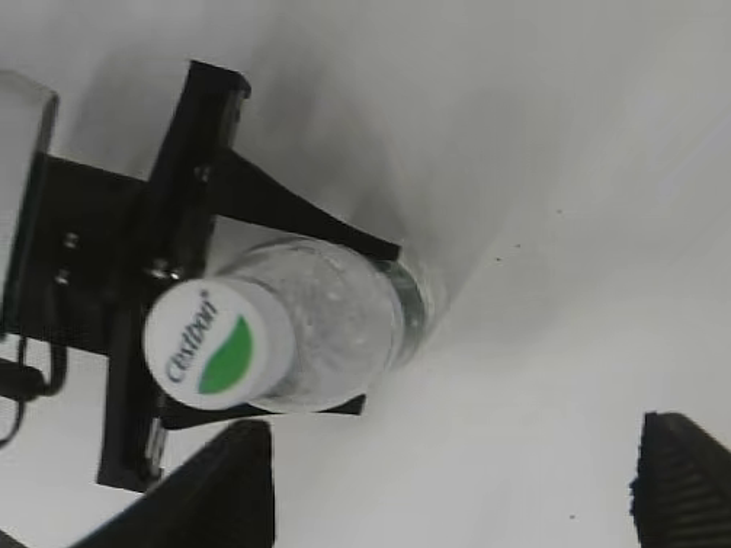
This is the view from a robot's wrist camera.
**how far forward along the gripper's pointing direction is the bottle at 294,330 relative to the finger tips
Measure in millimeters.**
71mm

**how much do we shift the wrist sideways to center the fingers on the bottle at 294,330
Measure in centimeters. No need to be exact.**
4cm left

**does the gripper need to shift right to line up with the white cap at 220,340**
No

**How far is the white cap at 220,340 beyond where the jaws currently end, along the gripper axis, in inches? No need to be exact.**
2in

